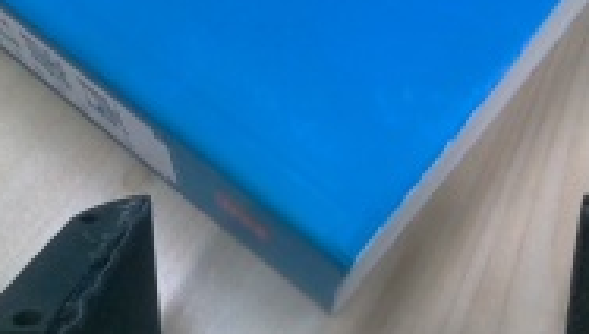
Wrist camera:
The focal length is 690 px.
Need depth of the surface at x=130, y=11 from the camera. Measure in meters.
0.112 m
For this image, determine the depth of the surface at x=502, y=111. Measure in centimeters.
14.5 cm
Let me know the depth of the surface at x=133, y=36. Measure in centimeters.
11.0 cm
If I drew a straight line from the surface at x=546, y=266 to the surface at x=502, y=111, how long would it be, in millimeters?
35 mm
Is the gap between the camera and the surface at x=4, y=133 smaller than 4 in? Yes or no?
no
